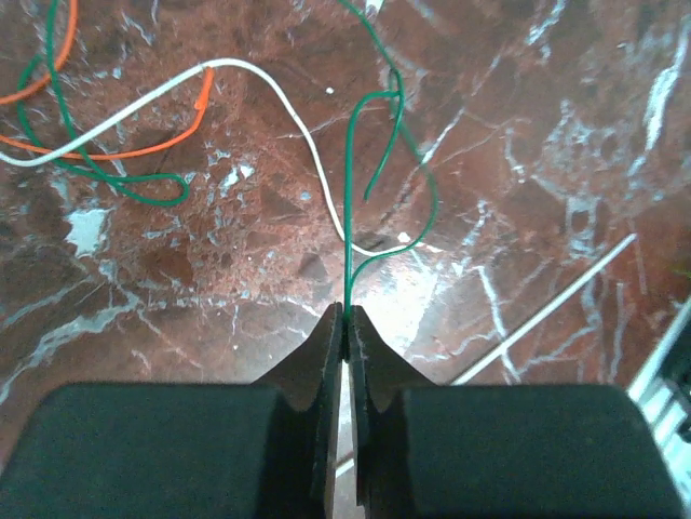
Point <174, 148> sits 18.2 cm from the camera.
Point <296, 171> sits 20.3 cm from the camera.
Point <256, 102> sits 19.3 cm from the camera.
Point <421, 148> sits 22.7 cm from the camera.
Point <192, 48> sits 18.1 cm from the camera.
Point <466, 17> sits 23.1 cm from the camera.
